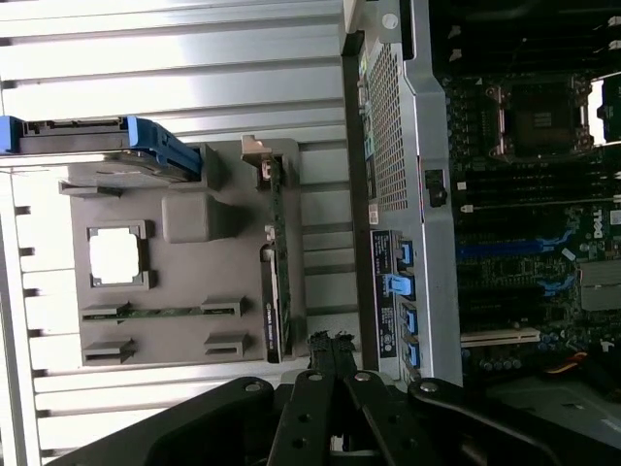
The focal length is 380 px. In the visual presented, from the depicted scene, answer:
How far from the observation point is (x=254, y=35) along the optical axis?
362mm

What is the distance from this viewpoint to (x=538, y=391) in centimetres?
32.8

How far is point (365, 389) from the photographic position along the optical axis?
10.3 cm

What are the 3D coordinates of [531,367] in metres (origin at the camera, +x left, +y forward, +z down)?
(-0.206, 0.351, 0.120)

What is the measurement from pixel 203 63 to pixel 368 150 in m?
0.18

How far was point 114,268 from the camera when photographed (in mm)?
348

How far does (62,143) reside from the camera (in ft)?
0.69

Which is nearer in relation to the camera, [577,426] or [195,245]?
[577,426]

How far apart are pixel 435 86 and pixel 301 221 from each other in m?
0.19

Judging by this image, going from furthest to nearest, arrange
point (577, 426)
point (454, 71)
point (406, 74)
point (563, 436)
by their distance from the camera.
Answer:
point (454, 71)
point (577, 426)
point (406, 74)
point (563, 436)

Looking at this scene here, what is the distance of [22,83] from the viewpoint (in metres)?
0.37

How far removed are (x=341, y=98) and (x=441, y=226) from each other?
0.21m

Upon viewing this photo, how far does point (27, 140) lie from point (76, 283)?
193 millimetres

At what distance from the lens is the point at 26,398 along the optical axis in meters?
0.37

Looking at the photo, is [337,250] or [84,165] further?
[337,250]

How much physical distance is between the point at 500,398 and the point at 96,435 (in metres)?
0.39

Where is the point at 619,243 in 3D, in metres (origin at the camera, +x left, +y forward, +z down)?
(-0.291, 0.355, 0.005)

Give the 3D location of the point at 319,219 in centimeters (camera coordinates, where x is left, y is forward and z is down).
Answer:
(-1.0, 37.0, -1.7)

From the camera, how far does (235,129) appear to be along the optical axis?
36.6cm

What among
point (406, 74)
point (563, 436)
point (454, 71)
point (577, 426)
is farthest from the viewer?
point (454, 71)

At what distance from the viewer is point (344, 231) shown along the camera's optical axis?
37.1cm

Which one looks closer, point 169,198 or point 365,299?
point 169,198

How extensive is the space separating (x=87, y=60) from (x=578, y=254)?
503 millimetres
